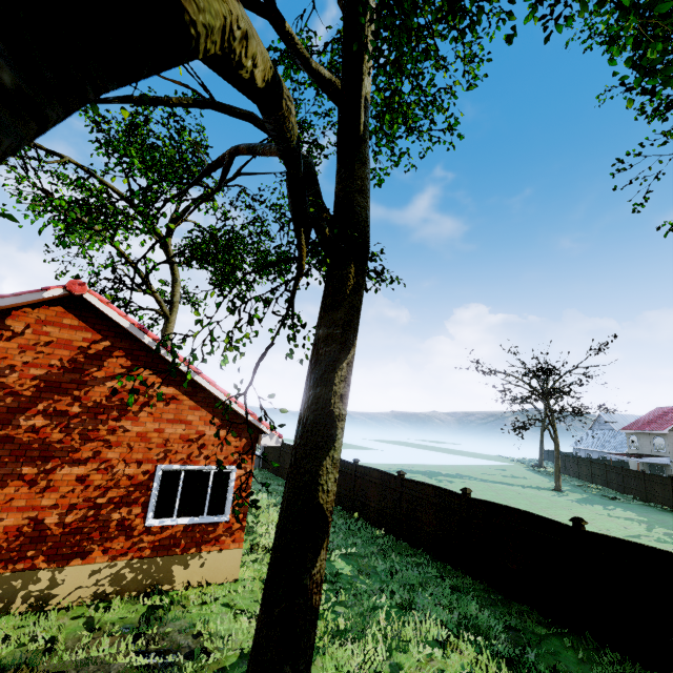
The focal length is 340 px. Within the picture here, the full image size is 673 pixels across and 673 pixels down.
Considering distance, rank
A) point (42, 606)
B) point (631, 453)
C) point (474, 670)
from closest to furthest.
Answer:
point (474, 670), point (42, 606), point (631, 453)

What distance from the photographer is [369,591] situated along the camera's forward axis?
8.83 m

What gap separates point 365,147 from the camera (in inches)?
256

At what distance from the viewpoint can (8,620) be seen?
6629 mm

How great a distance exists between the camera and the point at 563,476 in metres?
41.8

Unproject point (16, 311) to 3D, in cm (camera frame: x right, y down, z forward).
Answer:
(-722, -56, 759)

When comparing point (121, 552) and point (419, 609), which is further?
point (419, 609)

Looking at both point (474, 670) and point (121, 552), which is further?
point (121, 552)

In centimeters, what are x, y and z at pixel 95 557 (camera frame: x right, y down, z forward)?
(-546, 501, 761)

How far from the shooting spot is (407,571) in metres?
10.5

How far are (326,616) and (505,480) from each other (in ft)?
112

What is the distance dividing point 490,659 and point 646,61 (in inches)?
464

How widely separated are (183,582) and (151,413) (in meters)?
4.25

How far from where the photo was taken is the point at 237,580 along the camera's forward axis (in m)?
8.98

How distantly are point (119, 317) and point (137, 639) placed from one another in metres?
6.74

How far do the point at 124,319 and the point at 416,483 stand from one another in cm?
1136

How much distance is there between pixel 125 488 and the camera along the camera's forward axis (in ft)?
26.6

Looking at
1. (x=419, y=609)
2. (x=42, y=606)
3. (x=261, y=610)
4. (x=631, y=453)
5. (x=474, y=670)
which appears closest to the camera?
(x=261, y=610)

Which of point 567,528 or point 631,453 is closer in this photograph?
point 567,528

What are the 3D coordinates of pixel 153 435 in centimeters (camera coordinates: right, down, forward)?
(-466, 253, 855)

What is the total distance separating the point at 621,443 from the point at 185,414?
206 feet

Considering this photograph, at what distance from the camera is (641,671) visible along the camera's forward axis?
6.79m

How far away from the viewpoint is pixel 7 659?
553 centimetres
